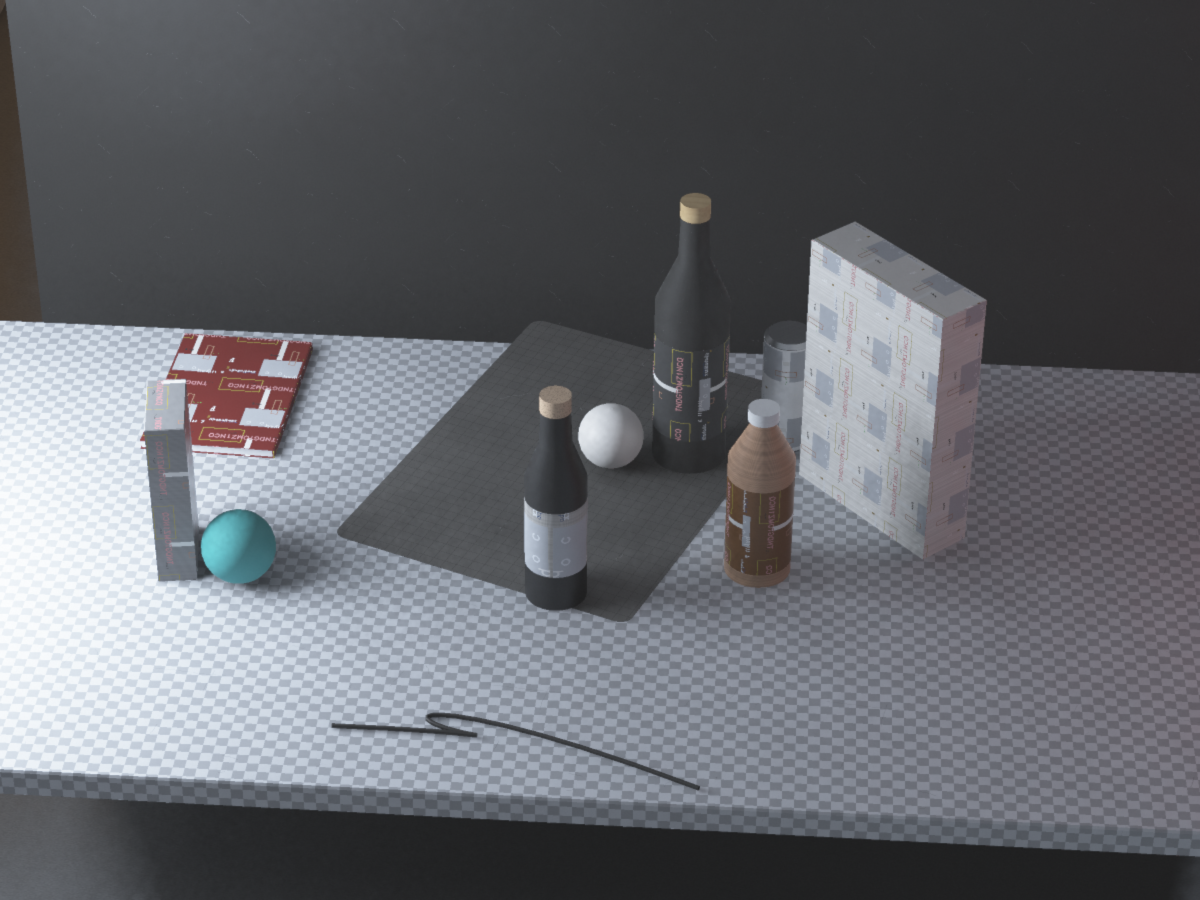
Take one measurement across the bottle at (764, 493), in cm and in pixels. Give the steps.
True span ≈ 6.3 cm
Edges: (727, 491), (793, 495)
Apparent span = √((793 - 727)² + (495 - 491)²) = 66 px
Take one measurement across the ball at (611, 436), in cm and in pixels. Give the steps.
True span ≈ 6.5 cm
Edges: (611, 403), (611, 467)
Apparent span = 467 - 403 = 64 px
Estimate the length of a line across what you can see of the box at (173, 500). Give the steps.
True span ≈ 19.9 cm
Edges: (163, 380), (180, 580)
Apparent span = √((180 - 163)² + (580 - 380)²) = 201 px
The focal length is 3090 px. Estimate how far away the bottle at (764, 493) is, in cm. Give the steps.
Depth = focal length × true span / apparent span = 3090 × 6.3 / 66 = 295.0 cm
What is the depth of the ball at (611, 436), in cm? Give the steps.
Depth = focal length × true span / apparent span = 3090 × 6.5 / 64 = 313.8 cm
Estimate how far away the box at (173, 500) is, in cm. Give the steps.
Depth = focal length × true span / apparent span = 3090 × 19.9 / 201 = 305.9 cm
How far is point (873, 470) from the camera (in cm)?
305.9
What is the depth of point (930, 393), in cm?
294.1
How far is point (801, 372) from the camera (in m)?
3.14
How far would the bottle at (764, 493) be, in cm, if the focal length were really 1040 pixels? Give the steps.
Depth = focal length × true span / apparent span = 1040 × 6.3 / 66 = 99.3 cm
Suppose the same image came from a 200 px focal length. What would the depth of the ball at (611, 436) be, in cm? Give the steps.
Depth = focal length × true span / apparent span = 200 × 6.5 / 64 = 20.3 cm
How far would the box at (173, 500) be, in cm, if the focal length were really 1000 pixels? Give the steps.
Depth = focal length × true span / apparent span = 1000 × 19.9 / 201 = 99.0 cm
